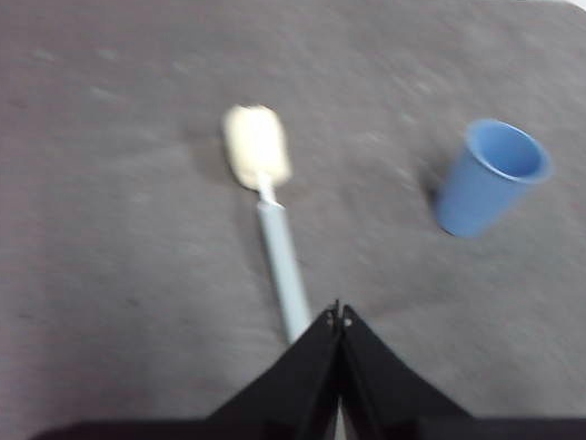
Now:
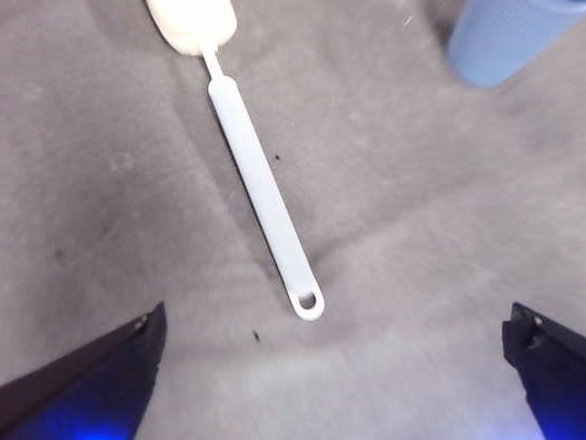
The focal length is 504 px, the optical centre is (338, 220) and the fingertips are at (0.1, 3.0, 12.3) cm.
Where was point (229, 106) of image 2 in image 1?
[275, 221]
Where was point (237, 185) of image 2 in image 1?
[267, 275]
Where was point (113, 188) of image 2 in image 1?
[180, 265]
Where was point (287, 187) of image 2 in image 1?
[306, 283]
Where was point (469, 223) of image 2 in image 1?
[441, 328]
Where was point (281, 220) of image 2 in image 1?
[298, 303]
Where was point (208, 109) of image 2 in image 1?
[257, 224]
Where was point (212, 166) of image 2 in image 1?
[252, 260]
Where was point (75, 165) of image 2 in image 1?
[158, 247]
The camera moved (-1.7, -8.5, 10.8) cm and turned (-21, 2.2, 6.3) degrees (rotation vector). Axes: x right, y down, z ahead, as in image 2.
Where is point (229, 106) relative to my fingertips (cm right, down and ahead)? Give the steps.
Match in image 1: (275, 221)
Lens distortion: small
Without the rotation = (275, 221) rotated by (21, -2.2, -6.3) degrees = (240, 36)
Shift in y = 36 - 106 = -70 px
Pixels from centre = 36 - 220 = -184 px
Depth = (focal length · move down - pixels from centre · move ahead) / shift = (504 · (-8.5) - (-184) · 10.8) / (-70) = (-4284 - (-1987.2)) / (-70) = -2296.8 / (-70) = 32.8 cm
Right of the camera = (x - centre x) · depth / focal length = (229 - 338) · 32.8 / 504 = -7.1 cm
Down from the camera = (y - centre y) · depth / focal length = (106 - 220) · 32.8 / 504 = -7.4 cm
From the fingertips = (right, down, depth) - fingertips = (-7.1, -7.4, 32.8) - (0.1, 3.0, 12.3) = (-7.2, -10.4, 20.5) cm
Would closing now pinch that exact spot? no
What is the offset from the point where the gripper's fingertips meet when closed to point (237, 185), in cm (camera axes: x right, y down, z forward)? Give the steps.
Match in image 1: (267, 275)
Lens distortion: small
Without the rotation = (267, 275) rotated by (21, -2.2, -6.3) degrees = (241, 96)
Shift in y = 96 - 185 = -89 px
Pixels from centre = 96 - 220 = -124 px
Depth = (focal length · move down - pixels from centre · move ahead) / shift = (504 · (-8.5) - (-124) · 10.8) / (-89) = (-4284 - (-1339.2)) / (-89) = -2944.8 / (-89) = 33.1 cm
Right of the camera = (x - centre x) · depth / focal length = (237 - 338) · 33.1 / 504 = -6.6 cm
Down from the camera = (y - centre y) · depth / focal length = (185 - 220) · 33.1 / 504 = -2.3 cm
From the fingertips = (right, down, depth) - fingertips = (-6.6, -2.3, 33.1) - (0.1, 3.0, 12.3) = (-6.7, -5.3, 20.8) cm
Would closing now pinch that exact spot? no
